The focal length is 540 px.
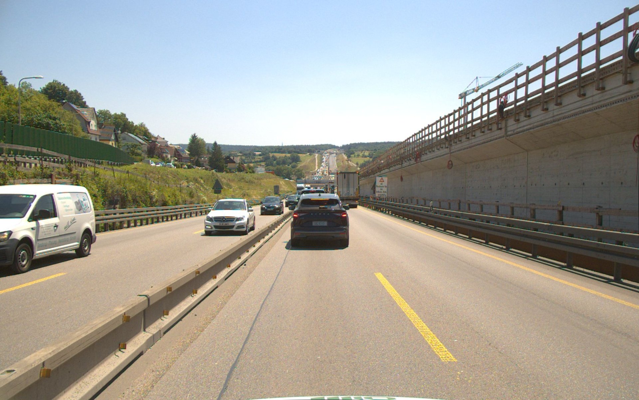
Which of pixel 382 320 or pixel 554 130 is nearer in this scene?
pixel 382 320

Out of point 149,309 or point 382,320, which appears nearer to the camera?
point 149,309

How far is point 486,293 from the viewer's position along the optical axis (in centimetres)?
862

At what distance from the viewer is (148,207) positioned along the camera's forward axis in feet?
101

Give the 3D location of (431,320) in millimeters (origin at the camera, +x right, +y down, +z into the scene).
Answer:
(1329, 1464, 6704)

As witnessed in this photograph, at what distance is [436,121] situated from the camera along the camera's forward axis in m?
36.5

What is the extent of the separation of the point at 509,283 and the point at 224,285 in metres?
5.02

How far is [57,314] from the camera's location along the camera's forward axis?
714 cm

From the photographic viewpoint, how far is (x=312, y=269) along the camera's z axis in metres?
11.3

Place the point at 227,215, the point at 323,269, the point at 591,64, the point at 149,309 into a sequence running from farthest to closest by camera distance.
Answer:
the point at 227,215 > the point at 591,64 > the point at 323,269 > the point at 149,309

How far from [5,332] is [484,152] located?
25.5 meters

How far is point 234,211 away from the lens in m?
23.1

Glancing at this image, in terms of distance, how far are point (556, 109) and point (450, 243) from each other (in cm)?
583

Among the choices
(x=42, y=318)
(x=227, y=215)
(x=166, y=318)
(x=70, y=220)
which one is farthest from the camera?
(x=227, y=215)

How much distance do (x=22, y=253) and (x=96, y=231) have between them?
336 centimetres

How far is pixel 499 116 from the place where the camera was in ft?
78.8

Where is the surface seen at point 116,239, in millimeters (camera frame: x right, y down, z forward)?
(-7511, 1465, 19427)

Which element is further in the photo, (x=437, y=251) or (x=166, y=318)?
(x=437, y=251)

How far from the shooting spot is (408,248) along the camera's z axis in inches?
631

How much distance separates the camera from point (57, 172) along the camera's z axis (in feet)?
74.7

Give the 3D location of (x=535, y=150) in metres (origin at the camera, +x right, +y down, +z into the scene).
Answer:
(8.92, -1.87, 22.72)

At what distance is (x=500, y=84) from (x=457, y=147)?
778cm

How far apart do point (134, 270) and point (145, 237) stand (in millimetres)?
9454
